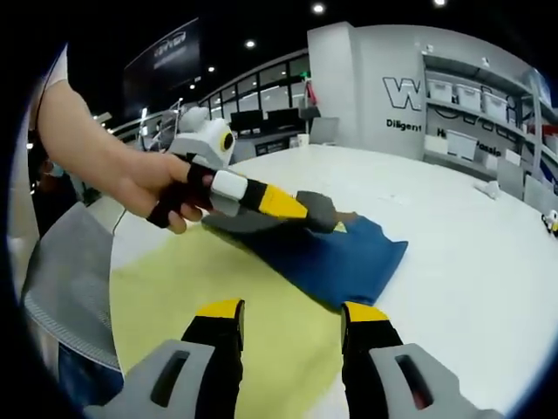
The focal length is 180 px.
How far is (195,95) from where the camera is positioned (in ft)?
15.203

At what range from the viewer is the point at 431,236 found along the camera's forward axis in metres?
0.258

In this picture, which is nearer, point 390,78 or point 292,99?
point 390,78

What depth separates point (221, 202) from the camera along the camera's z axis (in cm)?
18.3

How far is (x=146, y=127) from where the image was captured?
13.535 ft

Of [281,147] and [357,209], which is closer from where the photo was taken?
[357,209]

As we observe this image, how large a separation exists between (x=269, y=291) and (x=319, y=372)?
11.3 cm

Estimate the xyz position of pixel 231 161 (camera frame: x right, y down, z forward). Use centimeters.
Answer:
(-87.7, -86.1, 262.4)

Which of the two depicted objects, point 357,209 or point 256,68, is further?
point 256,68

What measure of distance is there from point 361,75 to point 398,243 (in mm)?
2811

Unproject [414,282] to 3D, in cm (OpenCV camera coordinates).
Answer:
(16.2, 8.2, 18.8)

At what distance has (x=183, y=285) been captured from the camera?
216 millimetres

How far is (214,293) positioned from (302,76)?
13.554 ft

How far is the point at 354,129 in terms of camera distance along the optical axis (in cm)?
223.3

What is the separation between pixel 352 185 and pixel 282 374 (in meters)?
0.463

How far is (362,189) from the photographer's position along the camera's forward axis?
44.8 cm

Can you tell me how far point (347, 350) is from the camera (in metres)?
0.067

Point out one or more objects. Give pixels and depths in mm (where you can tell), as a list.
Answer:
- white table (462, 254)
- yellow template (218, 292): 208 mm
